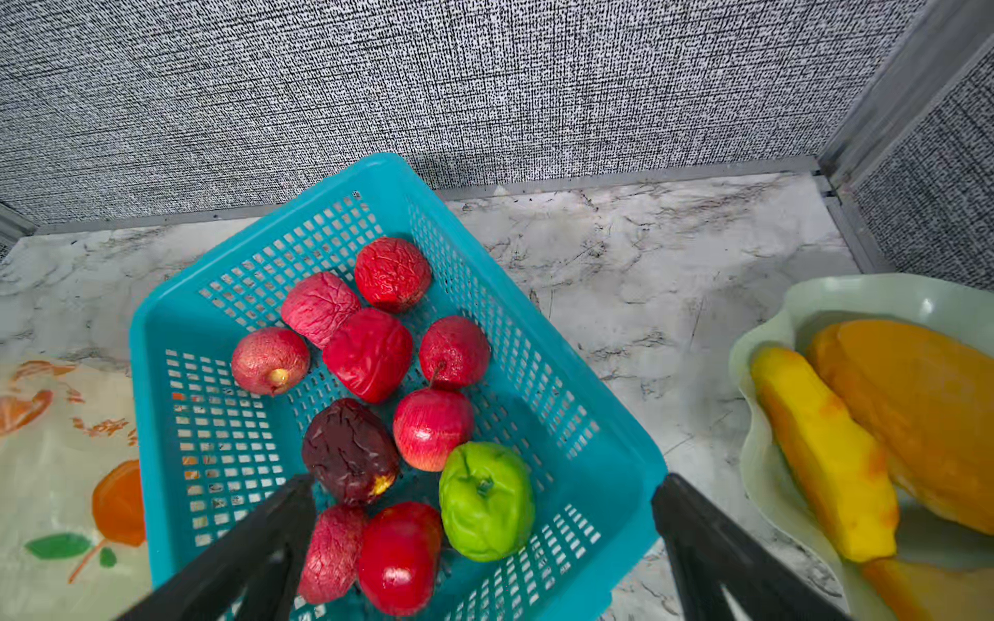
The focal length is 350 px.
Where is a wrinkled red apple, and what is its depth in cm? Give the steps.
Location: (271, 358)
Opposite edges: (270, 327), (270, 395)
Size in the image = 395 − 327 = 68 px
Actual size ≈ 5.9 cm
Distance from the camera = focal length × actual size / size in the image = 350 × 5.9 / 68 = 30.4 cm
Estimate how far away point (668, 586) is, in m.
0.241
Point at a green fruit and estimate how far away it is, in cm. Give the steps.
Location: (484, 488)
Opposite edges: (439, 502), (534, 502)
Size in the image = 534 − 439 = 95 px
Actual size ≈ 6.2 cm
Distance from the camera = focal length × actual size / size in the image = 350 × 6.2 / 95 = 22.8 cm
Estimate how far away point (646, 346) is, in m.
0.319
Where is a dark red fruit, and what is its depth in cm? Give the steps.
Location: (391, 264)
Opposite edges: (369, 244), (414, 304)
Size in the image = √((414 − 369)² + (304 − 244)²) = 75 px
Actual size ≈ 6.9 cm
Distance from the camera = focal length × actual size / size in the image = 350 × 6.9 / 75 = 32.2 cm
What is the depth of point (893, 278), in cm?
24.7
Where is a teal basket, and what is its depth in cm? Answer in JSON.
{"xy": [219, 445], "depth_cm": 27.2}
